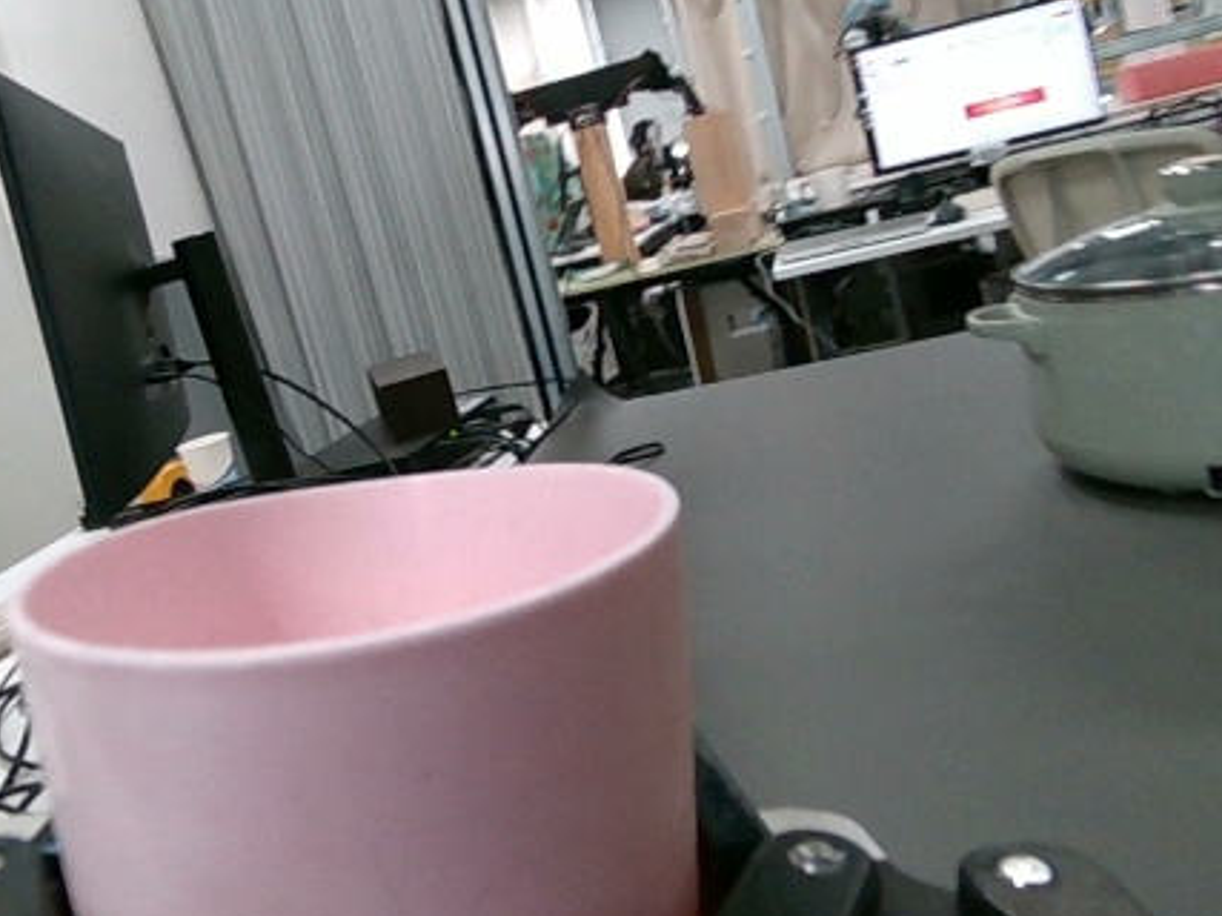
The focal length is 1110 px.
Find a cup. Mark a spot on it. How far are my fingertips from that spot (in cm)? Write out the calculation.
Where the fingertips would meet: pixel (429, 791), depth ~ 16.4 cm
Cup: pixel (362, 762), depth ~ 8.9 cm
Forward = object depth - fingertip depth = 8.9 - 16.4 = -7.5 cm
Right of the fingertips ~ -0.1 cm
Down from the fingertips ~ -3.1 cm
Total distance = sqrt(forward**2 + right**2 + down**2) = sqrt((-7.5)**2 + (-0.1)**2 + (-3.1)**2) = 8.1 cm
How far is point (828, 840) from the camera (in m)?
0.12
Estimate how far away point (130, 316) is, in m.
0.96
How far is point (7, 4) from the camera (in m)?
2.23
